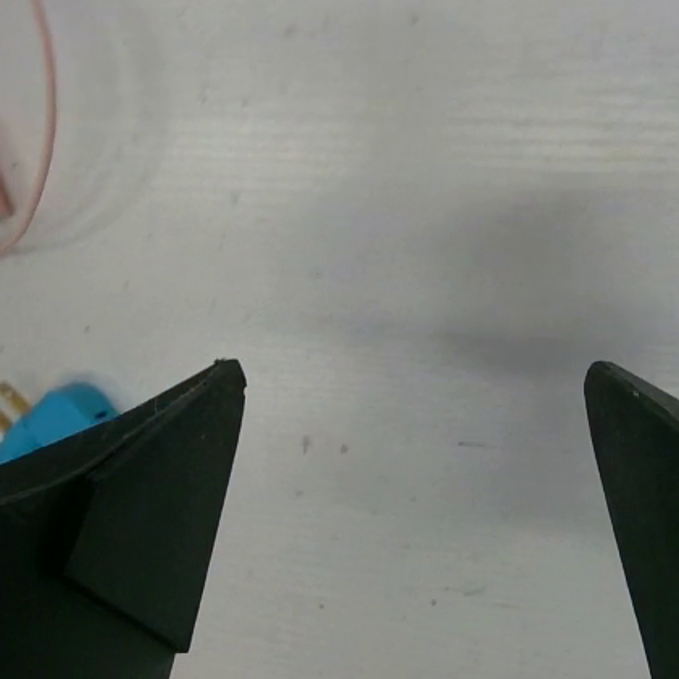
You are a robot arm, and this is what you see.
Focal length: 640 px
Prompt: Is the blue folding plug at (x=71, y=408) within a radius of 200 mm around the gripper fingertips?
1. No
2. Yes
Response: 2.

